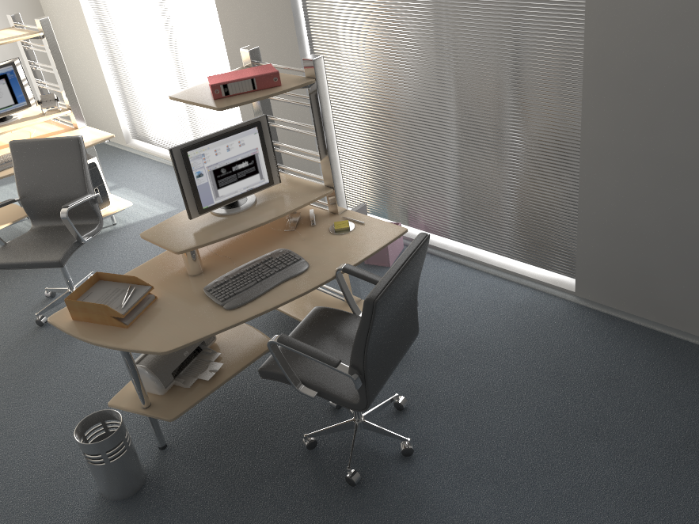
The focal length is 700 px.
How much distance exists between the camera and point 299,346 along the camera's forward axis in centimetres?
277

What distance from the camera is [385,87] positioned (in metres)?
4.33

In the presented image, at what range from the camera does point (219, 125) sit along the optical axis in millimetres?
5788

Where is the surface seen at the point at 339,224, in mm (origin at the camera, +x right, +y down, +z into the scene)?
(-52, -192, 3584)

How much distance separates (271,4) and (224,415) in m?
2.64

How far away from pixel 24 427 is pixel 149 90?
11.5ft

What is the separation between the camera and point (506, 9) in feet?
11.5

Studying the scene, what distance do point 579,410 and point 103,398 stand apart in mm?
2489

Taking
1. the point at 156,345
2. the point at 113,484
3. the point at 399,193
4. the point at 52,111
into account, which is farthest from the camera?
the point at 52,111

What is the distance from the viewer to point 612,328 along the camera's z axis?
3.76 meters

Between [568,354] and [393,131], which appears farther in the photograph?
[393,131]

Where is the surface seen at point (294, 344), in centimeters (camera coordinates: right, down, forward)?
(-22, 32, 277)

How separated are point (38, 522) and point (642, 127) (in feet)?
10.8

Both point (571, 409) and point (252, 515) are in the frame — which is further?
point (571, 409)

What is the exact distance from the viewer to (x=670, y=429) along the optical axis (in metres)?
3.13

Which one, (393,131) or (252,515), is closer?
(252,515)

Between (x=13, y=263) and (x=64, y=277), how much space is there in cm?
42

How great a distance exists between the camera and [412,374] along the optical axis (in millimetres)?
3671

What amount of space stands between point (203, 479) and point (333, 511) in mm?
664

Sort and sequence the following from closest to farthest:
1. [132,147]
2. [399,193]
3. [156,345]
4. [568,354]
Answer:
[156,345] → [568,354] → [399,193] → [132,147]

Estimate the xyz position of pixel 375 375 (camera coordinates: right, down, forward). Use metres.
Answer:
(0.10, 0.45, 2.80)

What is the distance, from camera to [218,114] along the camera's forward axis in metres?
5.72

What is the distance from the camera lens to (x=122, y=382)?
3957mm
